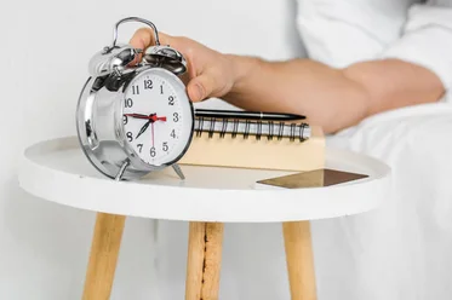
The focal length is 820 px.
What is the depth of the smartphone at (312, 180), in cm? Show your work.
Edges: (259, 184), (364, 174)
Real size parallel to the image plane ≈ 11.5 cm
Size in the image = sqrt((364 - 259)^2 + (184 - 174)^2) = 105 px
Depth = focal length * real size / size in the image = 820 * 11.5 / 105 = 89.8 cm
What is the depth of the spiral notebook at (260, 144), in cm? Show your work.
Edges: (190, 142), (325, 146)
Real size parallel to the image plane ≈ 16.3 cm
Size in the image = sqrt((325 - 190)^2 + (146 - 142)^2) = 135 px
Depth = focal length * real size / size in the image = 820 * 16.3 / 135 = 99.0 cm
